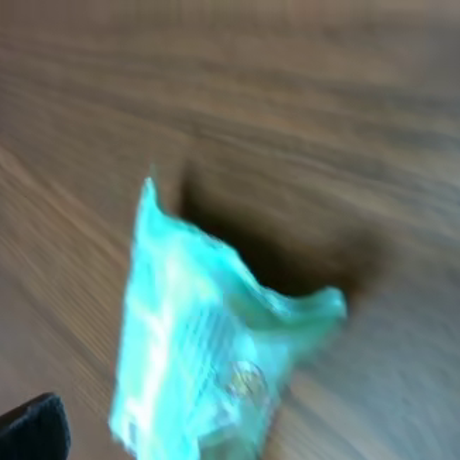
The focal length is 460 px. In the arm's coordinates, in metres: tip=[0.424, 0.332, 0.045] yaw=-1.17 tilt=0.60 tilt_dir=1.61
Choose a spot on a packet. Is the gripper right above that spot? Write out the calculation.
Packet: pixel (220, 336)
Going straight down, the gripper lands at: (376, 338)
Error right in the picture ≈ -0.036 m
Error up in the picture ≈ 0.002 m
Picture right, in the arm's axes = (cos(yaw), sin(yaw)) = (cos(-1.17), sin(-1.17)) = (0.390, -0.921)
Picture up, in the arm's axes = (-sin(yaw), cos(yaw)) = (0.921, 0.390)
Move = error right · picture right + error up · picture up = -0.036 · (0.390, -0.921) + 0.002 · (0.921, 0.390) = (-0.012, 0.034) m
New position = tip + move = (0.424, 0.332) + (-0.012, 0.034) = (0.412, 0.366) m
Length of the move = √((-0.012)² + 0.034²) = 0.036 m
Lined up (within 0.02 m)? 0.036 ≥ 0.02, so no
